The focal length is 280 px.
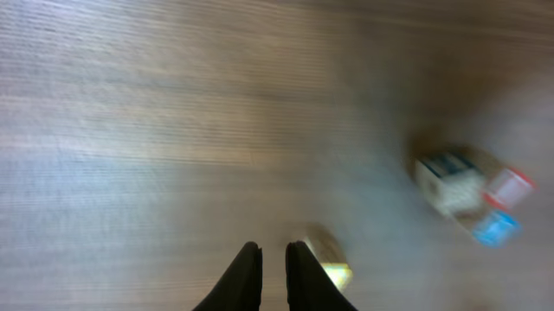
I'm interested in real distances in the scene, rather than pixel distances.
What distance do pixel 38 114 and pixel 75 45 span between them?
45 mm

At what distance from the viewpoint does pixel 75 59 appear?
135mm

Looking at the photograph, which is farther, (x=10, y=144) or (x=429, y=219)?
(x=429, y=219)

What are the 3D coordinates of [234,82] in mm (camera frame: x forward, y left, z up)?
(153, 24, 40)

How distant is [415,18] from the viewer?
5.90 inches

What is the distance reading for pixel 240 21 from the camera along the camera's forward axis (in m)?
0.138

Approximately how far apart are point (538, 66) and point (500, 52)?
3.3 cm

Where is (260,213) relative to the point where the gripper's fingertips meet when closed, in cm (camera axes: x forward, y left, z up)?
(11.1, 1.2, -0.9)

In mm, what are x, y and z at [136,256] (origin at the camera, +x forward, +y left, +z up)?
(210, 107, -75)

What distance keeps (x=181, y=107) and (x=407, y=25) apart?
13.1cm

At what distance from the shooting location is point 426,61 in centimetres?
16.3

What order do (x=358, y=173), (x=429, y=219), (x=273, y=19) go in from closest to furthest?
(x=273, y=19) < (x=358, y=173) < (x=429, y=219)

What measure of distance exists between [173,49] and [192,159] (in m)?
0.065

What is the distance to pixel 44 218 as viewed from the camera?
181mm

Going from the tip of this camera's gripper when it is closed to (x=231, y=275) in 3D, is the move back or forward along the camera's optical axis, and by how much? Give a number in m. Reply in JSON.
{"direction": "back", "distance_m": 0.027}

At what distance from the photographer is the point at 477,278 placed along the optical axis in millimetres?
306

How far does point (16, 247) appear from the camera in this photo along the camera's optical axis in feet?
0.620

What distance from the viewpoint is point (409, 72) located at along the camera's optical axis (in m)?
0.166

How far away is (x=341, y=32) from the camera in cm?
14.8

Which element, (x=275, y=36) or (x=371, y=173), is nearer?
(x=275, y=36)

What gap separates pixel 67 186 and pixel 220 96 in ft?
0.366

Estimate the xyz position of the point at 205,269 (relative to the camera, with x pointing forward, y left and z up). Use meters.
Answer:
(0.229, 0.060, -0.093)

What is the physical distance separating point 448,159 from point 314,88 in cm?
12.1

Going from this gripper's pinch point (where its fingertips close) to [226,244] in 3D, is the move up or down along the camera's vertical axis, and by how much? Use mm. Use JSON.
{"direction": "down", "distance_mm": 35}

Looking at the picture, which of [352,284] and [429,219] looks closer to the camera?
[429,219]

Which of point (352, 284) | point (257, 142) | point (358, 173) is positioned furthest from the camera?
point (352, 284)

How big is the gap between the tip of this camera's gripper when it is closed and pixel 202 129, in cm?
9.6
